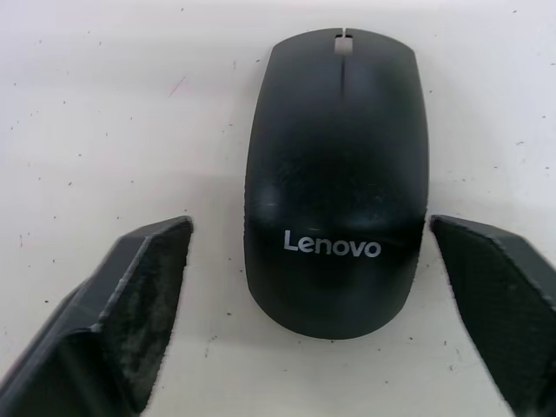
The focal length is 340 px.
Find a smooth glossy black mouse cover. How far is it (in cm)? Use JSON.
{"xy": [336, 180], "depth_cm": 9.3}
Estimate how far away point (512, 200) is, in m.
0.114
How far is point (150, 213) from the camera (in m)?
0.122
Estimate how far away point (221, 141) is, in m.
0.130
